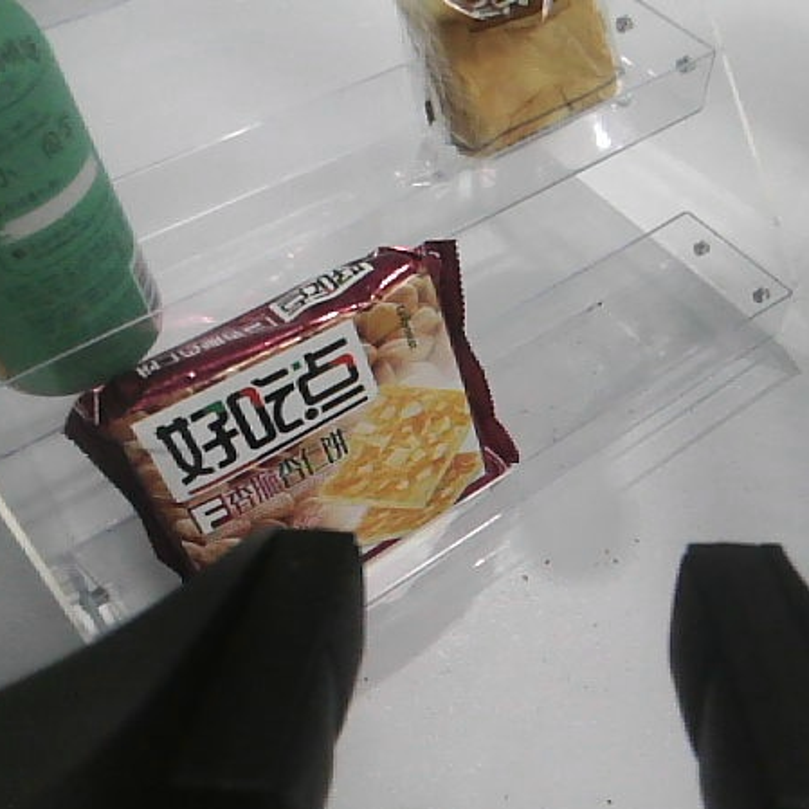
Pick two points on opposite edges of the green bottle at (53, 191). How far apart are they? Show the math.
True size ≈ 10.9 cm
Edge pixels: (53, 54), (53, 393)
Size in pixels = 393 - 54 = 339 px
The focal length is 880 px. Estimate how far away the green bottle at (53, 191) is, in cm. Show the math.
Depth = focal length × true size / size in pixels = 880 × 10.9 / 339 = 28.3 cm
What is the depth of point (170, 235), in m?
0.517
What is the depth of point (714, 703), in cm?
9.4
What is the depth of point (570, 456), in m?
0.425
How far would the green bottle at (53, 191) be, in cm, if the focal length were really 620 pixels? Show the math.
Depth = focal length × true size / size in pixels = 620 × 10.9 / 339 = 19.9 cm
